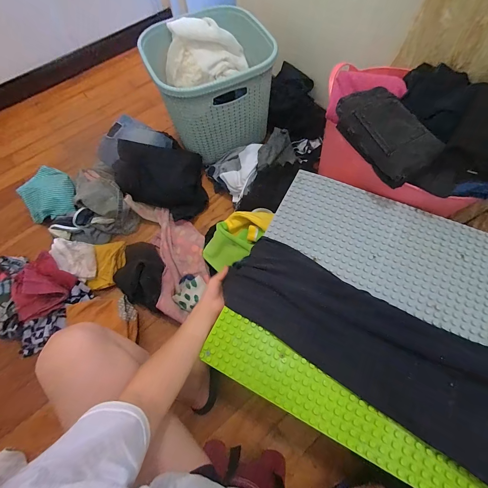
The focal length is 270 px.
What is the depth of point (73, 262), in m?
0.831
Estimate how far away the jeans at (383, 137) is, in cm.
57.8
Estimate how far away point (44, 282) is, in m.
0.804
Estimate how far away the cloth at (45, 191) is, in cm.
99.0
